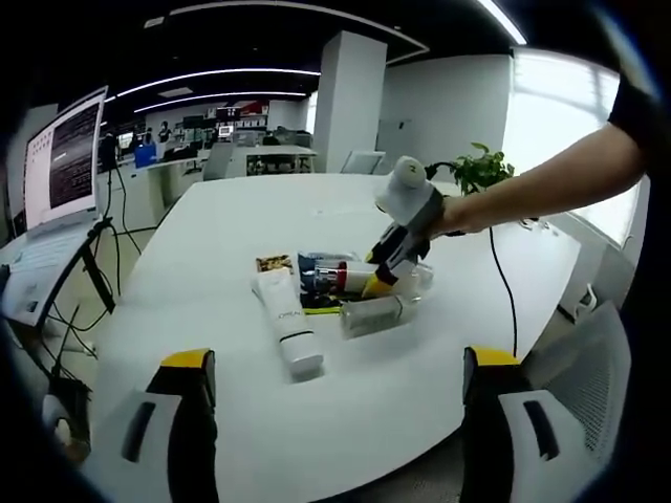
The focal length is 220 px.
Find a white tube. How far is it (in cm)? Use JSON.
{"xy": [274, 285], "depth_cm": 31.7}
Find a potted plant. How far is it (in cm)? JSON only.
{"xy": [476, 173], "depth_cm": 87.8}
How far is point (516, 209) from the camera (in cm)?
19.7
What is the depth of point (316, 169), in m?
3.20
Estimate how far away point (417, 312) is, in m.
0.33
